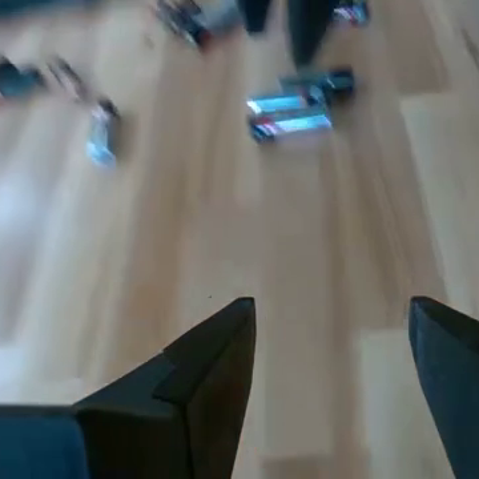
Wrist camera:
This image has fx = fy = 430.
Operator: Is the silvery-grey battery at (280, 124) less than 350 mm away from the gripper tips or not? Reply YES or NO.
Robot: YES.
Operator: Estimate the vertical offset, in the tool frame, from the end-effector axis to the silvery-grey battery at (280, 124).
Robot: Up: 34 mm.
